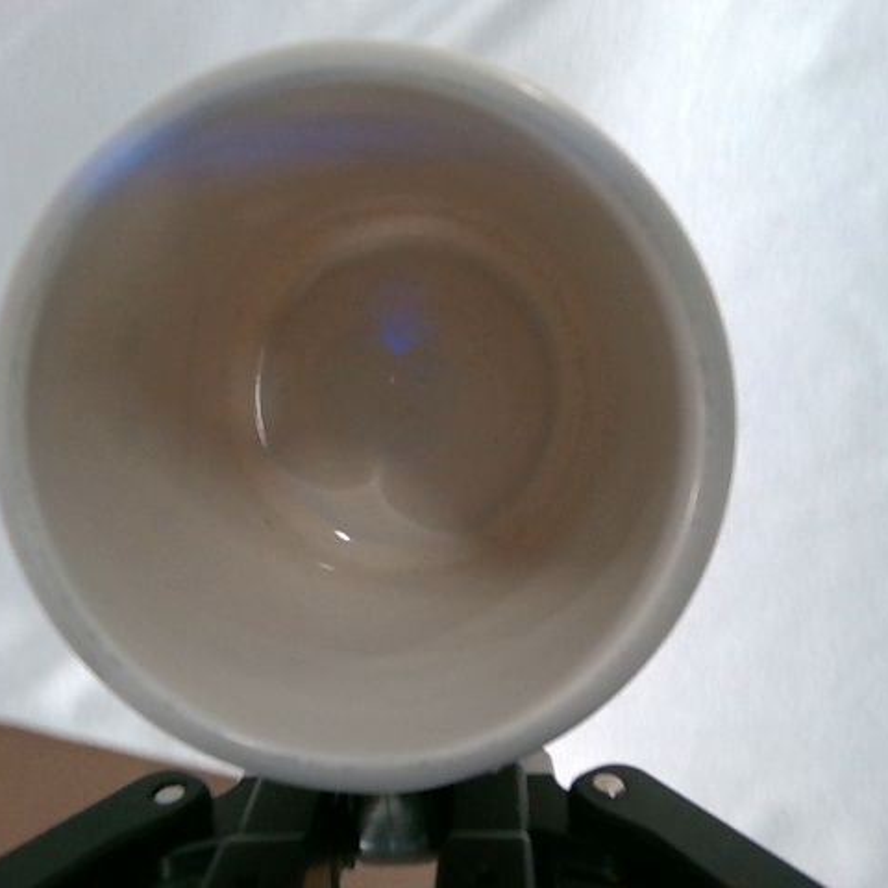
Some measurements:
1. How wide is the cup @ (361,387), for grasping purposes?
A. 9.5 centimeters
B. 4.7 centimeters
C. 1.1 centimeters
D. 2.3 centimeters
A. 9.5 centimeters
